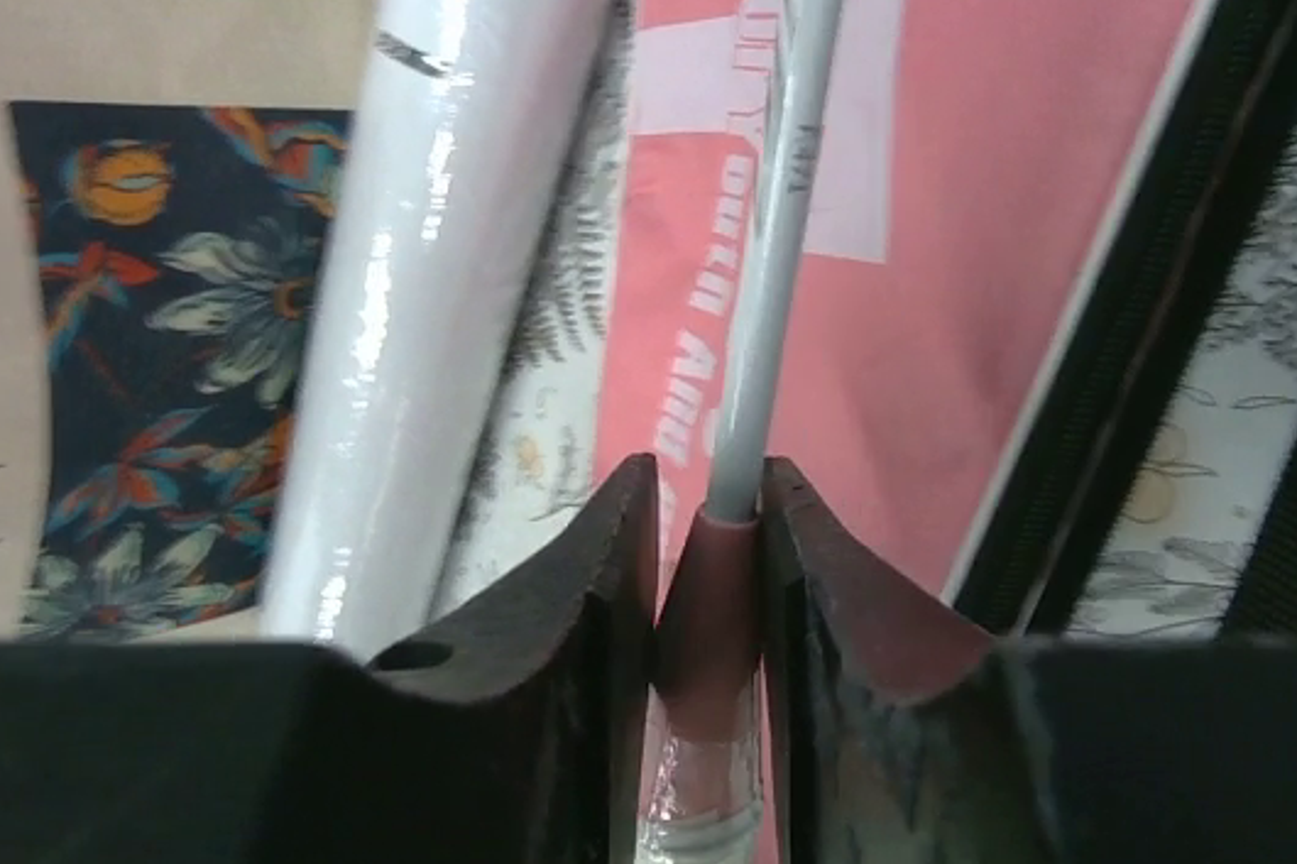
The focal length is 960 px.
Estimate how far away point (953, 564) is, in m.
0.183
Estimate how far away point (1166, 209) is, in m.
0.160
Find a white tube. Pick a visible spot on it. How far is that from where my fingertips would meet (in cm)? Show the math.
Where the fingertips would meet: pixel (703, 485), depth ≈ 14.9 cm
White tube: pixel (490, 8), depth ≈ 25.8 cm
Forward = object depth - fingertip depth = 25.8 - 14.9 = 10.9 cm
Right of the fingertips ≈ -5.9 cm
Down from the fingertips ≈ -11.5 cm
Straight-line distance = √(forward² + right² + down²) = √(10.9² + (-5.9)² + (-11.5)²) = 16.9 cm
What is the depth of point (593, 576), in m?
0.096
